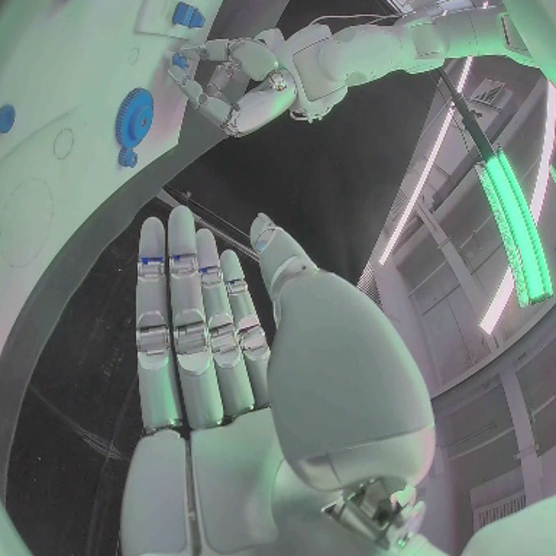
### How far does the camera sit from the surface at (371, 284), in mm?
Its depth is about 1940 mm.

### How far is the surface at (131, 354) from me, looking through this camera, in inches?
I'd say 22.0 in.

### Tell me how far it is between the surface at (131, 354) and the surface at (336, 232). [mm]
Around 1160 mm.

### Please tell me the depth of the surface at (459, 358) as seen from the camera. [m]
Depth: 1.652 m.

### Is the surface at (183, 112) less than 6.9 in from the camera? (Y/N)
N

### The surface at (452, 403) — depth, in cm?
Close to 141.0 cm.

